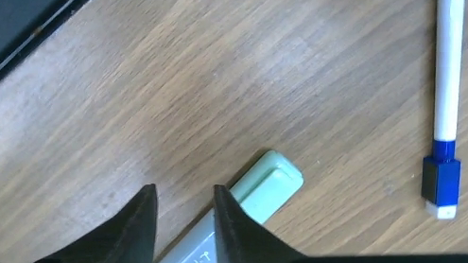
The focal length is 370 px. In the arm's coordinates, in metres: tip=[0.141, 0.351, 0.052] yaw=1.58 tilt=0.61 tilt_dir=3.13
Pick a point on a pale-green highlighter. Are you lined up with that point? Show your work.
Pale-green highlighter: at (268, 185)
Where the gripper would land if it went straight down: (185, 163)
Offset right in the image ≈ 0.039 m
Offset up in the image ≈ -0.006 m
Image right, in the arm's axes = (cos(yaw), sin(yaw)) = (cos(1.58), sin(1.58)) = (-0.009, 1.000)
Image up, in the arm's axes = (-sin(yaw), cos(yaw)) = (-1.000, -0.009)
Move = offset right × image right + offset up × image up = 0.039 × (-0.009, 1.000) + (-0.006) × (-1.000, -0.009) = (0.006, 0.039) m
Target = tip + move = (0.141, 0.351) + (0.006, 0.039) = (0.147, 0.390) m
Distance to move = √(0.006² + 0.039²) = 0.039 m
Lined up (within 0.02 m)? 0.039 ≥ 0.02, so no
